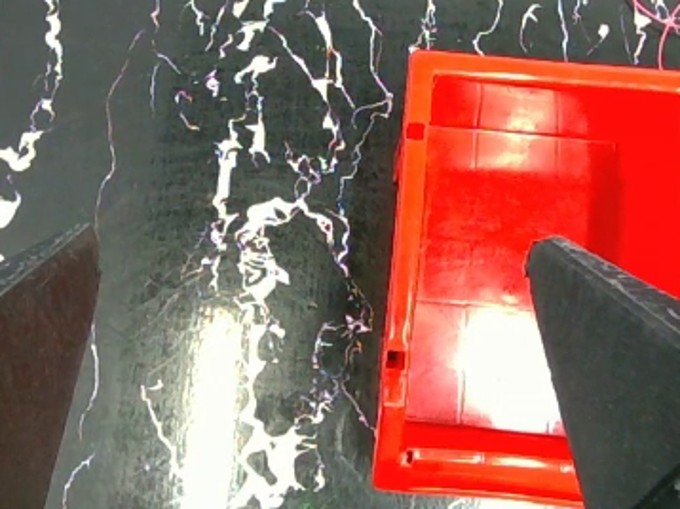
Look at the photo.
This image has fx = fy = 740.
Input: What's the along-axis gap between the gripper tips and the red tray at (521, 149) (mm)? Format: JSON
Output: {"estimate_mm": 161}
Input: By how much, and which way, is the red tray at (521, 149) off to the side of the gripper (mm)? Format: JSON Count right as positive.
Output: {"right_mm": 98}
